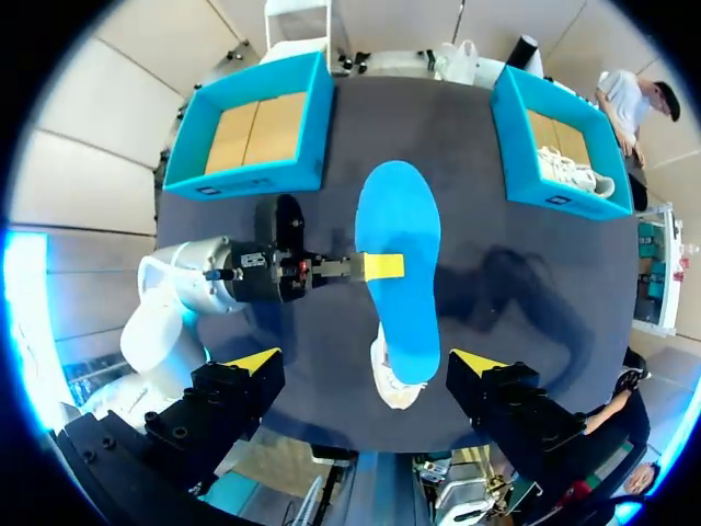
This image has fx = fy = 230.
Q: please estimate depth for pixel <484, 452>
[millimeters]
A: around 1042 mm
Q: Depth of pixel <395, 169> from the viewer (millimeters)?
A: around 236 mm
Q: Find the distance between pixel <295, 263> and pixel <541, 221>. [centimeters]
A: around 53.1 cm
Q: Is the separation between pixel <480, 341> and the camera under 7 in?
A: no
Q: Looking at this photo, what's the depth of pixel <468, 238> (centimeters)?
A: around 43.8 cm
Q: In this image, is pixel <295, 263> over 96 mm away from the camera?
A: yes
